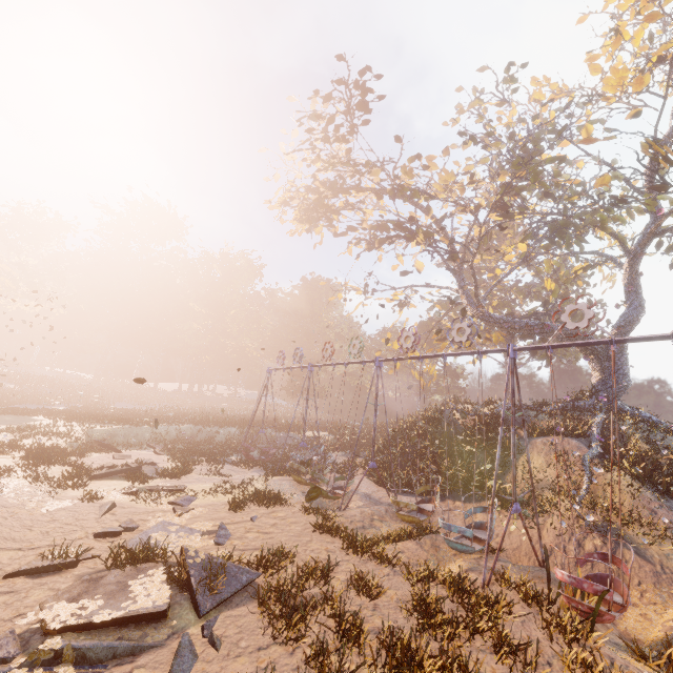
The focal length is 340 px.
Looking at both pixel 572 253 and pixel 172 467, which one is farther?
pixel 572 253

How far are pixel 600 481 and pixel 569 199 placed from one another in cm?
1461

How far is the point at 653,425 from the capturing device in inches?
669

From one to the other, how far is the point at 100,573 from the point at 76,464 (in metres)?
11.5

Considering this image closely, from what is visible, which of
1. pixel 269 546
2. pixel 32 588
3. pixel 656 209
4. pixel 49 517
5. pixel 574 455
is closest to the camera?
pixel 32 588

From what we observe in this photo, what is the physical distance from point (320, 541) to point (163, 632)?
16.8 ft

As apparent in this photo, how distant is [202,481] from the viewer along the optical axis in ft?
51.3

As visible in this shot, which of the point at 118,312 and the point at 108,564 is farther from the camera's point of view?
the point at 118,312

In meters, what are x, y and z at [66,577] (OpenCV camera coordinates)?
(-5.67, 5.07, 7.07)

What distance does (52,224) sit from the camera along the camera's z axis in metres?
56.0

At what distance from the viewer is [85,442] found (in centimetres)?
2056

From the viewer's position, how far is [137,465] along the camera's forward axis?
53.9 ft

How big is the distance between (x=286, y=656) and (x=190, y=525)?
6.13 m

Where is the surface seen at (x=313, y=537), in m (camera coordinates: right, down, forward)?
(-0.69, 6.12, 10.23)

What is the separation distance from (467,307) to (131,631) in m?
24.0

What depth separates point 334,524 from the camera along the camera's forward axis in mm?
11648

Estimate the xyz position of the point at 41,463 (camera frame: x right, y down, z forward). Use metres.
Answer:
(-12.68, 5.45, 14.46)

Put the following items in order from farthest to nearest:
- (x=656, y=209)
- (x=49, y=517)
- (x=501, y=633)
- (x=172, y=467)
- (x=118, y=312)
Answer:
1. (x=118, y=312)
2. (x=656, y=209)
3. (x=172, y=467)
4. (x=49, y=517)
5. (x=501, y=633)

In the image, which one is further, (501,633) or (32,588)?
(32,588)

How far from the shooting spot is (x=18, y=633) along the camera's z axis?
543 cm

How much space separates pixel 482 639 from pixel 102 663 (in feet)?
20.8

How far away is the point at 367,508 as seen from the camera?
44.9 feet

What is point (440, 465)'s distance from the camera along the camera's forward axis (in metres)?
17.5
